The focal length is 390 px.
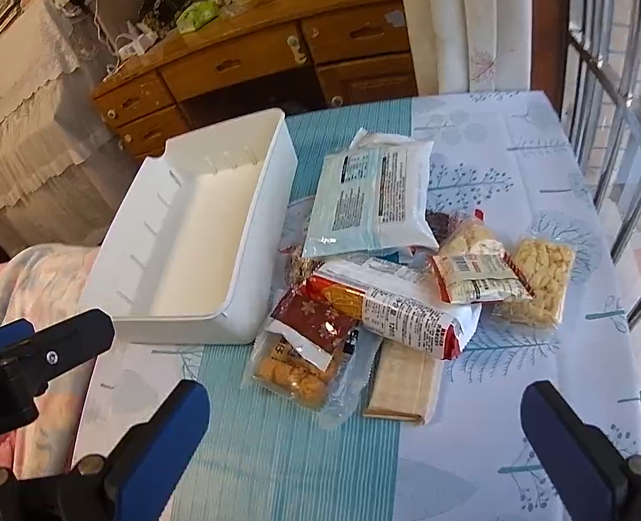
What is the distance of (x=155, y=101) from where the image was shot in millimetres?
1150

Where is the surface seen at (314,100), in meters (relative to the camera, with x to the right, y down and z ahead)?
(-0.028, -0.482, 1.092)

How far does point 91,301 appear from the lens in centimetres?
44.5

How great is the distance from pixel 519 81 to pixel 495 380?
463 mm

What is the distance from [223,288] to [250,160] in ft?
0.742

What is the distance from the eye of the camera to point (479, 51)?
1.533ft

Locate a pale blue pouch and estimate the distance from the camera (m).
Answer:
[370, 204], 0.377 m

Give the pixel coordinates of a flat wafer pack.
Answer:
(401, 386)

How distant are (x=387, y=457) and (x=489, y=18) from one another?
539mm

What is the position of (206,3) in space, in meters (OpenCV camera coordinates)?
(-0.414, -0.872, 1.063)

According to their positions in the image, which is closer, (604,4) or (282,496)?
(282,496)

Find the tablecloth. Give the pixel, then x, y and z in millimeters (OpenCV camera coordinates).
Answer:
(300,499), at (-24, 215, 301)

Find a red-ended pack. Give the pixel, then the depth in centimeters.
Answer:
[395,311], 31.5 centimeters

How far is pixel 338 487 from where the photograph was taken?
0.978 ft

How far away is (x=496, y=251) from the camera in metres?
0.351

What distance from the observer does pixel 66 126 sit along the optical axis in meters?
1.165

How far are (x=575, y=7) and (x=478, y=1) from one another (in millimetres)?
265

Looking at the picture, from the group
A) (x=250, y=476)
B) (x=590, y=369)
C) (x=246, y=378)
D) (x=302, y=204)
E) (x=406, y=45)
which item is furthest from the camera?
(x=406, y=45)

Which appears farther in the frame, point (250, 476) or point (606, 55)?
point (606, 55)

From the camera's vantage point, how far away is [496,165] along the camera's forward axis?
17.48 inches

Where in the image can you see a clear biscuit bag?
(295, 374)

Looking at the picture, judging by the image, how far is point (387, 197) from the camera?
0.372 metres
